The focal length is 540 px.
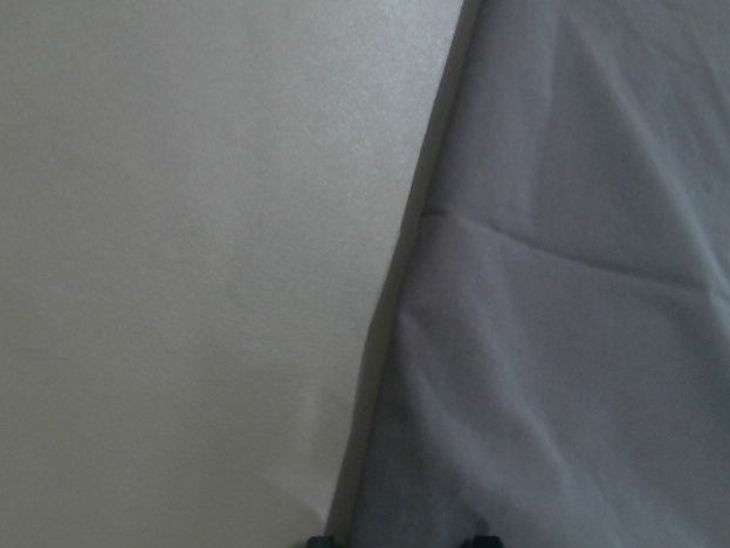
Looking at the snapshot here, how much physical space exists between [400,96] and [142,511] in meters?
0.138

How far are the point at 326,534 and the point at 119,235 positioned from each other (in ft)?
0.326

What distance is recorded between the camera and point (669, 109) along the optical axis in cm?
22.7

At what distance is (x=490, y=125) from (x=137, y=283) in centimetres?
12.4

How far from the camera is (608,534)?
19.6 cm

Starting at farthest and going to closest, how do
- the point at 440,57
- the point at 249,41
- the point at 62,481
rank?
the point at 440,57 > the point at 249,41 > the point at 62,481

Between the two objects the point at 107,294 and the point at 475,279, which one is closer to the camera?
the point at 107,294

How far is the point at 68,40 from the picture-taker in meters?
0.134

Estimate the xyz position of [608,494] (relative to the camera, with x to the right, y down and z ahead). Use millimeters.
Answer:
(90, 81, 200)

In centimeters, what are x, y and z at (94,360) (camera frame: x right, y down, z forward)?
(-6.6, 2.1, 13.2)

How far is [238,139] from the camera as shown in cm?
15.0

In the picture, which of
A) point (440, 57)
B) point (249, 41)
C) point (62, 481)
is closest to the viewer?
point (62, 481)

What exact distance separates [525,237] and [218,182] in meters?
0.106

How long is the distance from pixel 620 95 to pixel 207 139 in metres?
0.162

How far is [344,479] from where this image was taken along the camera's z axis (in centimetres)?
15.8

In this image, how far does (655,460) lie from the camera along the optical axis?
21.2 centimetres

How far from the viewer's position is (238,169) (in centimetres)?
15.0

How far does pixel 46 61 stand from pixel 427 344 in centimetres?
12.8

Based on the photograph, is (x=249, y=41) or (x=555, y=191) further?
(x=555, y=191)

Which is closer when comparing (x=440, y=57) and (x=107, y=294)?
(x=107, y=294)

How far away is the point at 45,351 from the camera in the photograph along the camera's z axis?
0.421ft

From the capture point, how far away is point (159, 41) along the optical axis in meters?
0.143

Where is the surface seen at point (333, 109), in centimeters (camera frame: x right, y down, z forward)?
(-0.9, -4.9, 16.3)
